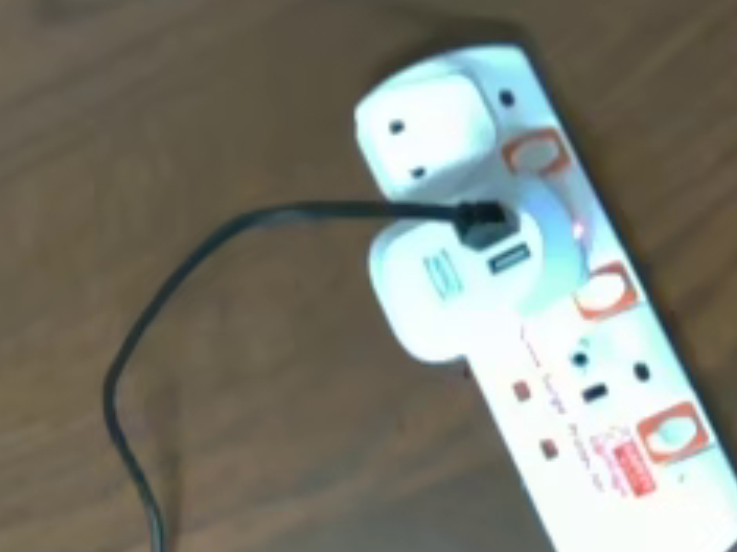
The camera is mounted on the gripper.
Has the spot at [509, 180] got more than 9.8 inches of space between it and the camera? Reply YES or NO.
YES.

Has the spot at [638, 158] got more than 9 inches of space between it and the camera? Reply YES or NO.
YES.

Has the spot at [559, 315] got more than 10 inches of space between it and the camera? Reply YES or NO.
YES.

Has the spot at [95, 431] got more than 8 inches of space between it and the camera? Reply YES or NO.
YES.

Has the spot at [239, 148] got more than 7 inches of space between it and the camera? Reply YES or NO.
YES.

Has the spot at [51, 503] got more than 20 inches of space between it and the camera? Reply YES or NO.
NO.

Distance of the spot at [424, 70] from camera < 11 inches? Reply YES or NO.
NO.

Using depth, how far is the spot at [424, 70] from the spot at [239, 148]? Use inches.
~3.6 inches.

